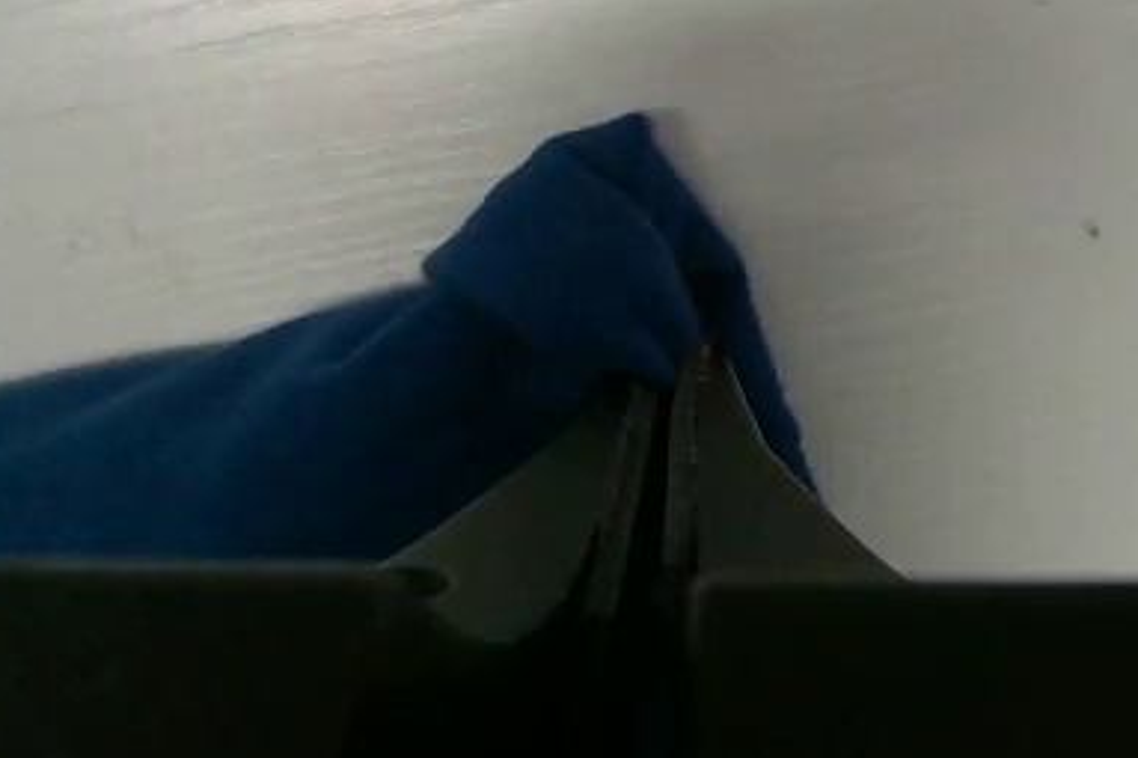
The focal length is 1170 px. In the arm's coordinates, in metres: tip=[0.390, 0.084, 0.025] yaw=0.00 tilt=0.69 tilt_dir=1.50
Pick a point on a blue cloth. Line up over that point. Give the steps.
Blue cloth: pixel (322, 435)
Spot straight below the gripper: (672, 346)
Error right in the image ≈ -0.046 m
Error up in the image ≈ -0.010 m
Image right, in the arm's axes = (cos(yaw), sin(yaw)) = (cos(0.00), sin(0.00)) = (1.000, 0.000)
Image up, in the arm's axes = (-sin(yaw), cos(yaw)) = (0.000, 1.000)
Move = error right × image right + error up × image up = -0.046 × (1.000, 0.000) + (-0.010) × (0.000, 1.000) = (-0.046, -0.010) m
New position = tip + move = (0.390, 0.084) + (-0.046, -0.010) = (0.344, 0.074) m
Distance to move = √((-0.046)² + (-0.010)²) = 0.047 m
Lined up already (within 0.02 m)? 0.047 ≥ 0.02, so no
